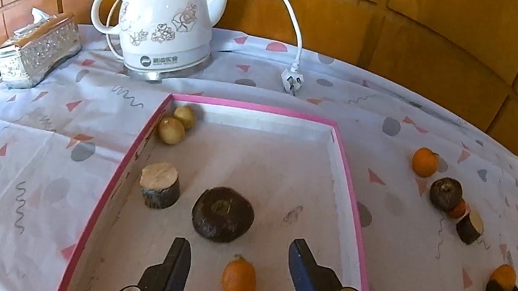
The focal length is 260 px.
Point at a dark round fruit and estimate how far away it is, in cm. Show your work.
Pixel: (223, 216)
Opposite edges: (198, 199), (245, 232)
Size in pixels = sqrt((245 - 198)**2 + (232 - 199)**2) = 57 px
Real size ~ 4.0 cm
Distance from the camera = focal length * real size / size in pixels = 260 * 4.0 / 57 = 18.2 cm
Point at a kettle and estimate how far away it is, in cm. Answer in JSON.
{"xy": [168, 16], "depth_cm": 28.2}
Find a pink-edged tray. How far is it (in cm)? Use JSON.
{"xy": [285, 159], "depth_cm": 24.8}
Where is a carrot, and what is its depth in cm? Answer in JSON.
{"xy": [239, 279], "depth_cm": 14.7}
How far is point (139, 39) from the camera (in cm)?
29.9
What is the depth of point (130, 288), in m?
0.075
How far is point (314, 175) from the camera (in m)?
0.238
